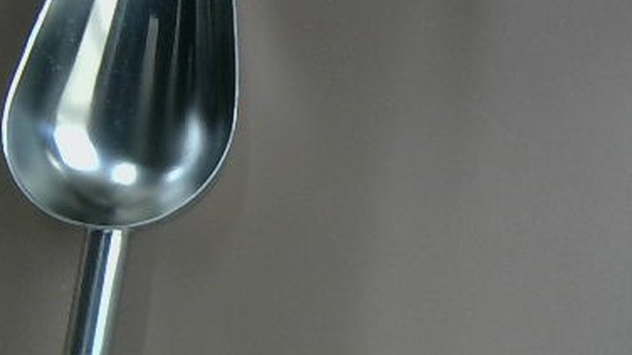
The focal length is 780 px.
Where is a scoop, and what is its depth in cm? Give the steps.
Location: (128, 86)
Edge pixels: (2, 137), (174, 213)
Size in the image = √((174 - 2)² + (213 - 137)²) = 188 px
Physical size ≈ 7.7 cm
Distance from the camera = focal length × physical size / size in the image = 780 × 7.7 / 188 = 31.9 cm
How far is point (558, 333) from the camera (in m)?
0.356
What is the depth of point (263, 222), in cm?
36.0
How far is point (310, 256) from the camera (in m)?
0.359
